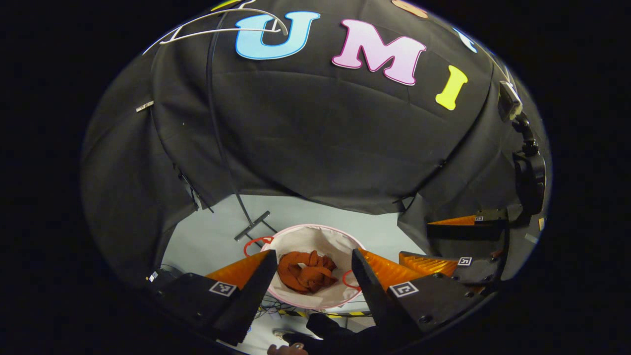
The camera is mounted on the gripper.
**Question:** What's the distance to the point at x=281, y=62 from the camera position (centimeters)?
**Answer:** I'd estimate 42.8cm.

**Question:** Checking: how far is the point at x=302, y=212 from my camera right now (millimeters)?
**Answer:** Roughly 1104mm from the viewpoint.

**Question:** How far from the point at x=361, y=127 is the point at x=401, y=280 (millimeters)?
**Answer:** Approximately 688mm.

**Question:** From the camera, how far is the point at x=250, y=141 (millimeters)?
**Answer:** Around 755mm.

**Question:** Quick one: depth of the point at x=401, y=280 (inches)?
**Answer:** Depth: 2.9in.

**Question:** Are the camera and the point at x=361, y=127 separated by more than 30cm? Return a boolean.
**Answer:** True

